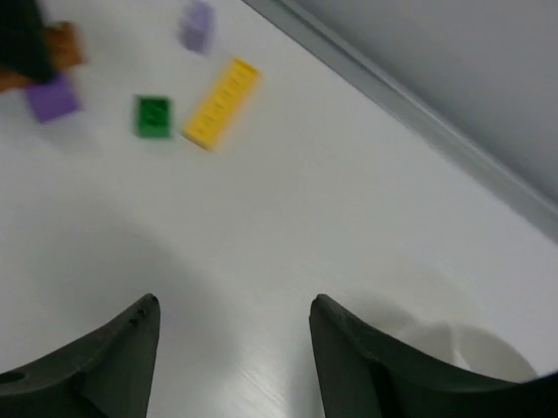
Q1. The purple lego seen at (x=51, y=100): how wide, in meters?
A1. I'd put it at 0.029 meters.

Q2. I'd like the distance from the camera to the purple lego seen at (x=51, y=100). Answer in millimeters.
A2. The depth is 249 millimeters.

